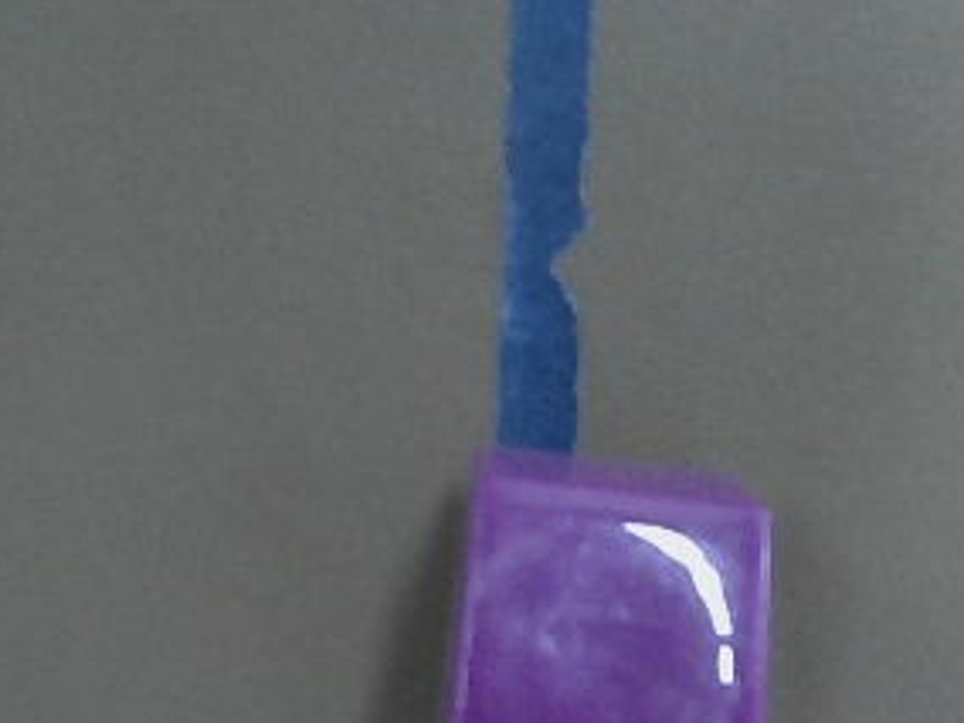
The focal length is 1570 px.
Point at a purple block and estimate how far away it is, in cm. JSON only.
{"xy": [612, 612], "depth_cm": 16.8}
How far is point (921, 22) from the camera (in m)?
0.186
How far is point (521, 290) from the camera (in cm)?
18.9
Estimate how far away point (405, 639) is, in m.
0.191
